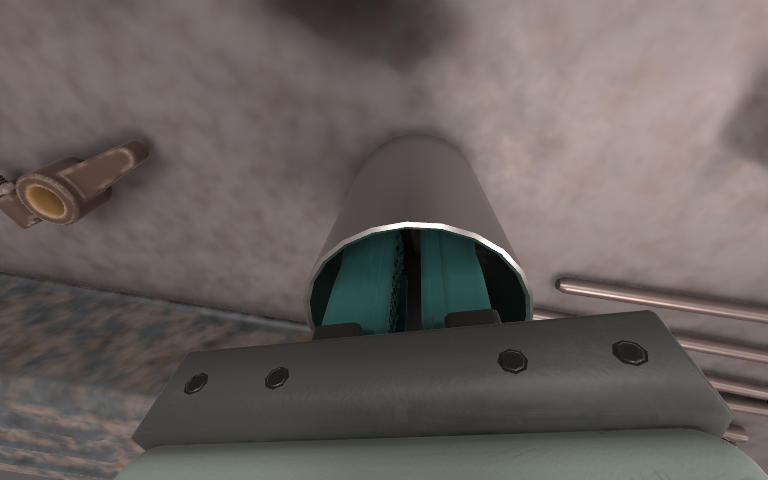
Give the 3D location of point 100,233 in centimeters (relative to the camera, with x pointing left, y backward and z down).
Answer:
(16.8, -20.4, -0.4)

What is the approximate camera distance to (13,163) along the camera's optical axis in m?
0.18

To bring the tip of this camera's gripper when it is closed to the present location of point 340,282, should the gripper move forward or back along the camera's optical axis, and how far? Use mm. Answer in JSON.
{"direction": "back", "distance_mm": 51}

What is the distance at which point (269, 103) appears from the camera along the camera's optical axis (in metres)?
0.15

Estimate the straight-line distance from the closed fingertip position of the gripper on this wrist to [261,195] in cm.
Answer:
8.4

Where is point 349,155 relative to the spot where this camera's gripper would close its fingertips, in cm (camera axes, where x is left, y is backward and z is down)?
(3.0, -1.3, -3.1)

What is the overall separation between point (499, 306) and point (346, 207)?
63mm

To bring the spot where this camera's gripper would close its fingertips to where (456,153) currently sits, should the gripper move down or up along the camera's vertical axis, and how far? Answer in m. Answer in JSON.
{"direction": "up", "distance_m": 0.028}

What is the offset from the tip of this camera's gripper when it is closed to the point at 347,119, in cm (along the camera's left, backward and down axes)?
(3.0, -0.3, -4.5)

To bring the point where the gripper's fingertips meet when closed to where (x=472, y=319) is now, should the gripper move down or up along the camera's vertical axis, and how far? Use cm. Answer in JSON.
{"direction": "down", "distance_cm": 2.7}

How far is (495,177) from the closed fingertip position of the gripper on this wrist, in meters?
0.05

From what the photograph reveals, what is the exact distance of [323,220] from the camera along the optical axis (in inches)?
7.36

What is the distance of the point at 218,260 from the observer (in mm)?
209

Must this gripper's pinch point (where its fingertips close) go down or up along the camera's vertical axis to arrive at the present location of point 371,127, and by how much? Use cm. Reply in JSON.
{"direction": "up", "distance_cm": 4.2}

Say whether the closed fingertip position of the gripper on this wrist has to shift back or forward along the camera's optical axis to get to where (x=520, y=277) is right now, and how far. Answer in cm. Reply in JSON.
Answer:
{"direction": "back", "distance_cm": 6.2}

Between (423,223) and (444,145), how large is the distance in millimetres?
75

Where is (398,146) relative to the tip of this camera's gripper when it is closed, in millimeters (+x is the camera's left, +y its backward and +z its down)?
(7, 9, -30)

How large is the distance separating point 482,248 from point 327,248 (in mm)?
76

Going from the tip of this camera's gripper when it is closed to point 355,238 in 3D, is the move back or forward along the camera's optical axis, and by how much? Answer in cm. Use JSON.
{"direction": "back", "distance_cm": 6.5}

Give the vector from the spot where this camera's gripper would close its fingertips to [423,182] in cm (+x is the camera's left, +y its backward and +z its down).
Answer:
(0.1, 4.6, -0.8)
